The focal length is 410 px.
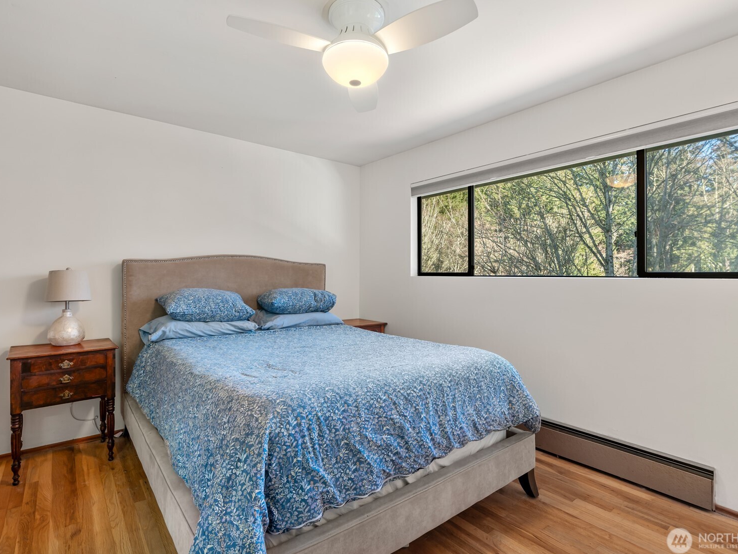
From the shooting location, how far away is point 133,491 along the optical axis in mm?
2161

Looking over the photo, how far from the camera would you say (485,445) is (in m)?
1.99

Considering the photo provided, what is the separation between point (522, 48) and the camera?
2.14 m

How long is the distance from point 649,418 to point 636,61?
2012 mm

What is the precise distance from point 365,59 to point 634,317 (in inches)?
81.5

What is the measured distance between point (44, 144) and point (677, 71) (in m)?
3.88

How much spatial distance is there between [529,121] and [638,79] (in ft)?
2.23

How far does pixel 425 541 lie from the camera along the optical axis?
5.93 feet

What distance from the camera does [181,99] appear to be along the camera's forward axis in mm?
2746

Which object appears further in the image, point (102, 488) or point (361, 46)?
point (102, 488)

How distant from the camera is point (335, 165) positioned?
430 centimetres

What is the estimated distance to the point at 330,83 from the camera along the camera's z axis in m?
2.53

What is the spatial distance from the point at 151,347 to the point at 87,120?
1.68 m

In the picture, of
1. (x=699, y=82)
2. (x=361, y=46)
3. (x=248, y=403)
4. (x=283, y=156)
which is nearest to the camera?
(x=248, y=403)

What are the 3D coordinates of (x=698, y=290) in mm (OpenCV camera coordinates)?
(1738, 71, 2182)

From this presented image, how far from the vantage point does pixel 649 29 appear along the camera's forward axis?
199 centimetres

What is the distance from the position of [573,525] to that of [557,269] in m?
1.65

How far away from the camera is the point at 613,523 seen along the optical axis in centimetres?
196

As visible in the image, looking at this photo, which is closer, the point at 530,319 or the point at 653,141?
the point at 653,141

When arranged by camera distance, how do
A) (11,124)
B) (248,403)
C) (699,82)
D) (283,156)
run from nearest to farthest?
(248,403), (699,82), (11,124), (283,156)

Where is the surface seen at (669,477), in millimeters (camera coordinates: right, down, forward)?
(1593, 1066, 2194)

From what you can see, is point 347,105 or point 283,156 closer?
point 347,105

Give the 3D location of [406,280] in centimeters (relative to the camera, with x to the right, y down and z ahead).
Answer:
(36, 3, 393)
